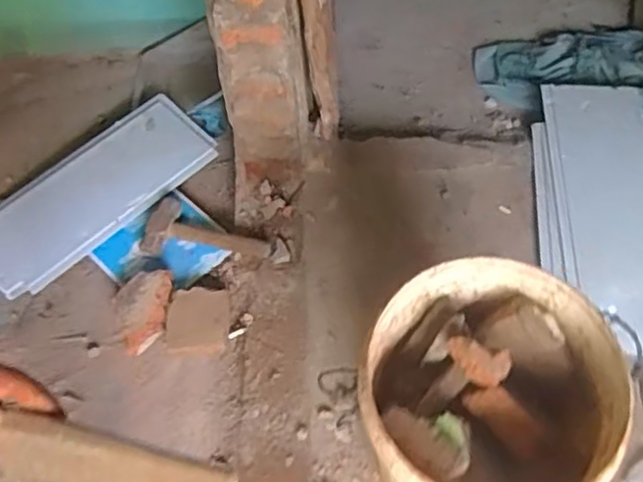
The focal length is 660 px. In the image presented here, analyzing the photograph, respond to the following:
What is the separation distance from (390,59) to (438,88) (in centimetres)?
14.8

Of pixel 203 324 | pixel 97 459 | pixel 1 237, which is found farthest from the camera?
pixel 1 237

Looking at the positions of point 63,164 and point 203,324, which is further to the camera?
point 63,164

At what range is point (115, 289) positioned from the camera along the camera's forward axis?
123.6cm

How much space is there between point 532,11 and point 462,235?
0.73 meters

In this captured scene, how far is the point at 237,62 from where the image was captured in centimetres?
106.9

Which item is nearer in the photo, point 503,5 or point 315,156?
point 315,156

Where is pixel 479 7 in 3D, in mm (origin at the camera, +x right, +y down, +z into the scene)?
(405, -599, 1646)

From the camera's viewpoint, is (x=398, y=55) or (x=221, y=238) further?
(x=398, y=55)

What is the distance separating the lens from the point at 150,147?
139.9 cm

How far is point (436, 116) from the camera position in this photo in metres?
1.46

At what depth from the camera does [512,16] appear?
1.64 metres

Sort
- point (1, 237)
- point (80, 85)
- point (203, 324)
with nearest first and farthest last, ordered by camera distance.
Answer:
point (203, 324) < point (1, 237) < point (80, 85)

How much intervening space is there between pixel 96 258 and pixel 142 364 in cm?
24.2

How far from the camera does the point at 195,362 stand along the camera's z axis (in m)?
1.16

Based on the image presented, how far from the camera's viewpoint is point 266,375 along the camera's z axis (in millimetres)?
1140

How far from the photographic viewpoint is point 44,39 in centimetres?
159.0

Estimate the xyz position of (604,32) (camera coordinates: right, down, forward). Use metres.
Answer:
(0.682, -0.502, 1.544)

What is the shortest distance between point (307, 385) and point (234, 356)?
14.2 cm

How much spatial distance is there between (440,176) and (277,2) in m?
0.52

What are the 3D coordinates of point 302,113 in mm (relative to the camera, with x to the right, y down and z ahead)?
(-34, -235, 1202)

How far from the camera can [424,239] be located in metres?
1.27

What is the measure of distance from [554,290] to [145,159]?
895 millimetres
